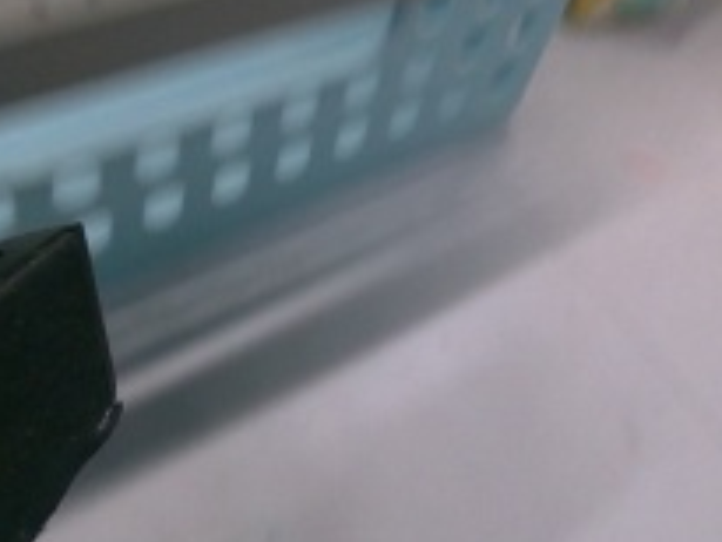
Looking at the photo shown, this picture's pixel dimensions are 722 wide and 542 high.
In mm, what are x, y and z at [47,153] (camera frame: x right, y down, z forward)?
(-50, -19, 130)

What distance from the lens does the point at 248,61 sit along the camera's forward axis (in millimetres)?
140

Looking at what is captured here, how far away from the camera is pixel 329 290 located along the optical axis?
0.591ft

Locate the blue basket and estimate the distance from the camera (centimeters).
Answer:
[216, 128], 14.6 centimeters

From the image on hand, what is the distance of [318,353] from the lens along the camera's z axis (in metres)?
0.171

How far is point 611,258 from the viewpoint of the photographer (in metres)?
0.195

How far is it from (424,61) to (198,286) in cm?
7.0

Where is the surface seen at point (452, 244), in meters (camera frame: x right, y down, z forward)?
(0.023, -0.006, 0.192)

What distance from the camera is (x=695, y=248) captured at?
0.656 feet

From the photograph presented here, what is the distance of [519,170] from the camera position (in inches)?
8.21

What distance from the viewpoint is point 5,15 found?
97 mm

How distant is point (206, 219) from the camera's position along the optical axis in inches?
6.75

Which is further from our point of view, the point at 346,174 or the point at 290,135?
the point at 346,174

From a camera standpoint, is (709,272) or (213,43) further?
(709,272)

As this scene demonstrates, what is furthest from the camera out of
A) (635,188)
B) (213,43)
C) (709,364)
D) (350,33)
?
(635,188)

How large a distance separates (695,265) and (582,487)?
7.4 cm

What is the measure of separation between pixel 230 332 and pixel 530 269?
7.5 centimetres

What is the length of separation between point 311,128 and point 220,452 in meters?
0.069
